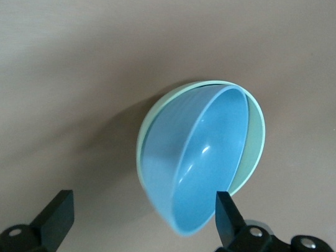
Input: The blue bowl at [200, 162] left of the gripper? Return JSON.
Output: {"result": false}
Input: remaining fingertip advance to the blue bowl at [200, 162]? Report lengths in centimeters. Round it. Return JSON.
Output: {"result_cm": 11}
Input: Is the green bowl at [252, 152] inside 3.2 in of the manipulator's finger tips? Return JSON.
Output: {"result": false}
